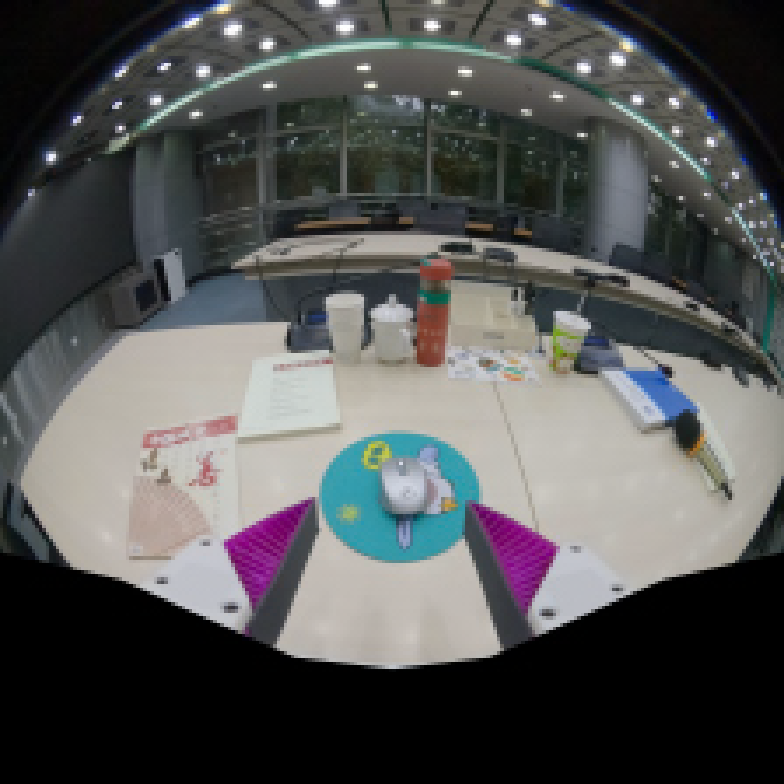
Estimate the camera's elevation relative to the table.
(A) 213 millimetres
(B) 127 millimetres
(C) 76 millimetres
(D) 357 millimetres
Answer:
(D)
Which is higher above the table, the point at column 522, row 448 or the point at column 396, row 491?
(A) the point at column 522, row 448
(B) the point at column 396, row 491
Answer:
(B)
